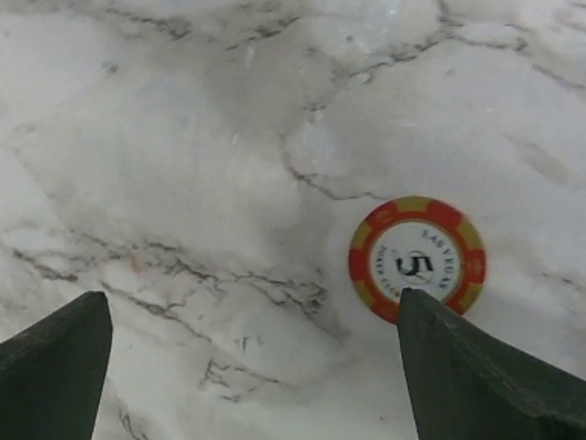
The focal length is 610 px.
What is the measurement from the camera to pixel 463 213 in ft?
0.567

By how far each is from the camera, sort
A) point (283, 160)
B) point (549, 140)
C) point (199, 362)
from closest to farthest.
point (549, 140)
point (283, 160)
point (199, 362)

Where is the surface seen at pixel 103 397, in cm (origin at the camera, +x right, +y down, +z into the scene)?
(-7.4, 6.9, 23.2)

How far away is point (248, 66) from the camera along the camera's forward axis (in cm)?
18.5

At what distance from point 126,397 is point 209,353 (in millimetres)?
44

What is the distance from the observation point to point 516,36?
0.523 feet

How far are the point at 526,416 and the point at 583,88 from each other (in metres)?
0.109

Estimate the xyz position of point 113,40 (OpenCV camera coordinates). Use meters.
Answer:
(-0.060, -0.059, 0.199)

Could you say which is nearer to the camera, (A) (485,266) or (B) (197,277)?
(A) (485,266)

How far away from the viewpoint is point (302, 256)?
19.2 cm

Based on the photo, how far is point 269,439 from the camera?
0.690 ft

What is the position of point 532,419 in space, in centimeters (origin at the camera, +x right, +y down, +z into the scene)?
(3.0, 2.5, 7.5)

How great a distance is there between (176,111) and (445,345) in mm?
122

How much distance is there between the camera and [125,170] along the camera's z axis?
207 millimetres

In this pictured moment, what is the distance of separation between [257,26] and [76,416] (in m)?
0.120

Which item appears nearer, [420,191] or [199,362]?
[420,191]

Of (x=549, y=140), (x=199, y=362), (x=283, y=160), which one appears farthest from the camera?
(x=199, y=362)

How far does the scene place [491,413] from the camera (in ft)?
0.295

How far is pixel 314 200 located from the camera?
186 millimetres

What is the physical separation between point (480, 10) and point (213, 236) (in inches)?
4.17

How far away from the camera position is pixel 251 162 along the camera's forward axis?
0.628 ft

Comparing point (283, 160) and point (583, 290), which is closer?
point (583, 290)

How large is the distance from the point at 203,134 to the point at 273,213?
0.034 meters
